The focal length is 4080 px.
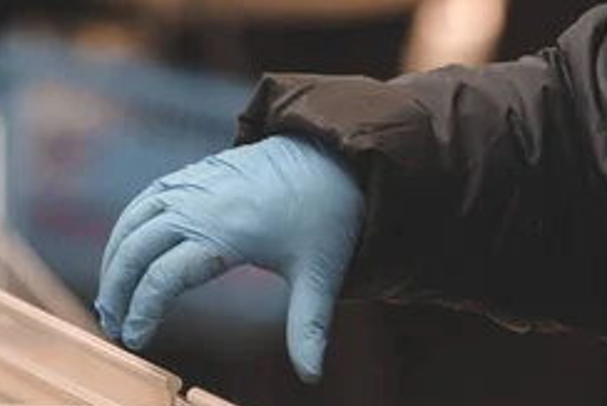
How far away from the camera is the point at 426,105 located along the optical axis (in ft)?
11.0

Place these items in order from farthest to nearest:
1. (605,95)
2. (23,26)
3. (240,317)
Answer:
1. (23,26)
2. (240,317)
3. (605,95)

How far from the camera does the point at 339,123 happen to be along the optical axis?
10.7ft

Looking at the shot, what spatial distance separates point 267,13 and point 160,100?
12.3 ft

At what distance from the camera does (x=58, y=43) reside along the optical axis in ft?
39.0

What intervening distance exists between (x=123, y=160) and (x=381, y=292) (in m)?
6.23

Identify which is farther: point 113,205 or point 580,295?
point 113,205

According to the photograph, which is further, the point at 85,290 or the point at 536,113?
the point at 85,290

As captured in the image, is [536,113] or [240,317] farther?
[240,317]

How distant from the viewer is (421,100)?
132 inches

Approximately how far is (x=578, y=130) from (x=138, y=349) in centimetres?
41

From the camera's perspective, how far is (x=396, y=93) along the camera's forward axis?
336 cm

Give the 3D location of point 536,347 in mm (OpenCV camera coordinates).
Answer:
(527, 327, 9269)

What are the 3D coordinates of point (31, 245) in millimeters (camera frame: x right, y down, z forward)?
(-647, 100, 9692)

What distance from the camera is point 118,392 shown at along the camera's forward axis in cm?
311

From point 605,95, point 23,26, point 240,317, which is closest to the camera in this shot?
point 605,95

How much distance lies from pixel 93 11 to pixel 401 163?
35.0ft

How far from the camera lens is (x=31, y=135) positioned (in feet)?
32.5

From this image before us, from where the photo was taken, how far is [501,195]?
11.0ft

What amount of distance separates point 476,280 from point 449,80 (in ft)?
0.58

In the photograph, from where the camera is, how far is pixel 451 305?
3597mm

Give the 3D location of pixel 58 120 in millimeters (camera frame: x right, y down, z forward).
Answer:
(-592, -199, 9870)

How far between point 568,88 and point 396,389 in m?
6.59
